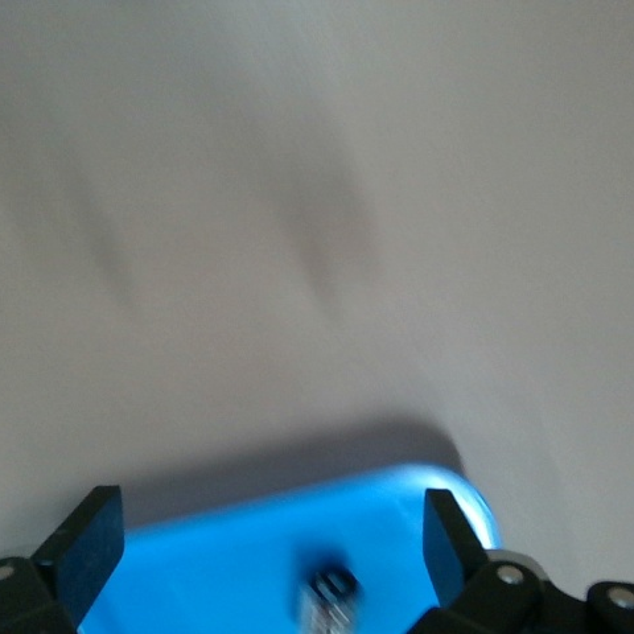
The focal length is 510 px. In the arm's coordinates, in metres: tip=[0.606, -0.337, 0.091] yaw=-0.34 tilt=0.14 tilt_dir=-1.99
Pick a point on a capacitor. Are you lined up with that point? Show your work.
Capacitor: pixel (333, 593)
Where the gripper would land: (287, 401)
Error right in the image ≈ 0.022 m
Error up in the image ≈ -0.099 m
Image right, in the arm's axes = (cos(yaw), sin(yaw)) = (cos(-0.34), sin(-0.34)) = (0.943, -0.333)
Image up, in the arm's axes = (-sin(yaw), cos(yaw)) = (0.333, 0.943)
Move = error right * image right + error up * image up = 0.022 * (0.943, -0.333) + (-0.099) * (0.333, 0.943) = (-0.012, -0.101) m
New position = tip + move = (0.606, -0.337) + (-0.012, -0.101) = (0.594, -0.438) m
Length of the move = sqrt((-0.012)^2 + (-0.101)^2) = 0.102 m
Lined up (within 0.02 m)? 0.102 >= 0.02, so no
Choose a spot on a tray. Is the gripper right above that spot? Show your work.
Tray: pixel (208, 573)
Where the gripper would land: (287, 401)
Error right in the image ≈ -0.046 m
Error up in the image ≈ -0.101 m
Image right, in the arm's axes = (cos(yaw), sin(yaw)) = (cos(-0.34), sin(-0.34)) = (0.943, -0.333)
Image up, in the arm's axes = (-sin(yaw), cos(yaw)) = (0.333, 0.943)
Move = error right * image right + error up * image up = -0.046 * (0.943, -0.333) + (-0.101) * (0.333, 0.943) = (-0.077, -0.080) m
New position = tip + move = (0.606, -0.337) + (-0.077, -0.080) = (0.529, -0.417) m
Length of the move = sqrt((-0.077)^2 + (-0.080)^2) = 0.111 m
Lined up (within 0.02 m)? 0.111 >= 0.02, so no
